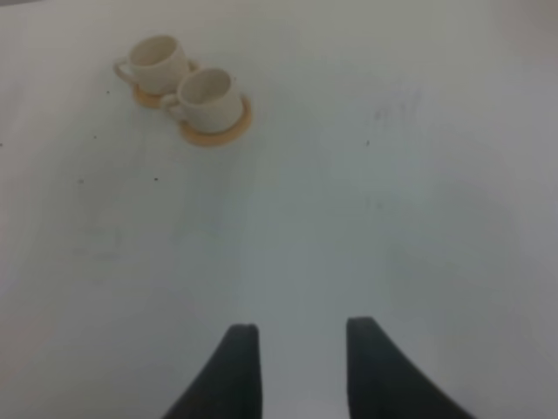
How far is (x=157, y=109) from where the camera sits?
0.505 meters

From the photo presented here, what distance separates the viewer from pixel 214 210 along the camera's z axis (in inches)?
16.22

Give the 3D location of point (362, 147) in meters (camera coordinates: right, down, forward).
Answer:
(0.069, -0.053, 0.427)

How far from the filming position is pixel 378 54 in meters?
0.499

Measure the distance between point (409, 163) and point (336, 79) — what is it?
0.411 ft

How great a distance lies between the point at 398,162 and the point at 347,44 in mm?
169

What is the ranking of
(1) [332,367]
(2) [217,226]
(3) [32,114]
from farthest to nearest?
(3) [32,114] > (2) [217,226] > (1) [332,367]

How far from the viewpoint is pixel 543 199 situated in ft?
1.202

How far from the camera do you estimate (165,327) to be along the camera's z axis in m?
0.354

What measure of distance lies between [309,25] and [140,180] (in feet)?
0.808

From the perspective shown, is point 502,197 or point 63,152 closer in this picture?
point 502,197

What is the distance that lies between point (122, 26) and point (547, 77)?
0.452 metres

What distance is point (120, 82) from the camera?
0.542 m

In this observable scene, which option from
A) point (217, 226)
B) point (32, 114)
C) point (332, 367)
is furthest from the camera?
point (32, 114)

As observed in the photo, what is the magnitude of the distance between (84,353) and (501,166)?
1.059 ft

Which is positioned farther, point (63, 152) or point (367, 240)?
point (63, 152)

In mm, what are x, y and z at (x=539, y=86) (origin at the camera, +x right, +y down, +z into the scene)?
(215, -103, 436)

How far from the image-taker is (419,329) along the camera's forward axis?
32.3 cm

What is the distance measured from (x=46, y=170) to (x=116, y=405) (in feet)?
0.796

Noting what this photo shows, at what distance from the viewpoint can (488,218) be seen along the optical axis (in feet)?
1.195

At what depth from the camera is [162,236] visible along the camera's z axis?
0.405 metres

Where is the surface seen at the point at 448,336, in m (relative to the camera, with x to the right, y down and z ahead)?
(0.103, 0.074, 0.317)

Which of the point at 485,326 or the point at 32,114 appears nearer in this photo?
the point at 485,326
